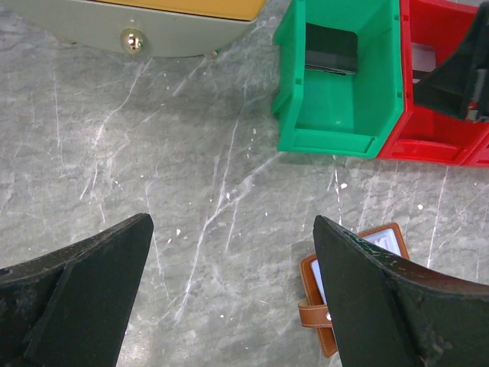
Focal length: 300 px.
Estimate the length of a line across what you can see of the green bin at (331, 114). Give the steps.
True span ≈ 12.7 cm
Edge pixels: (280, 79), (402, 79)
Span in pixels = 402 − 280 = 122 px
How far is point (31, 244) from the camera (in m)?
0.29
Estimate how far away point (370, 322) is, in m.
0.09
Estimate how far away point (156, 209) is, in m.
0.32
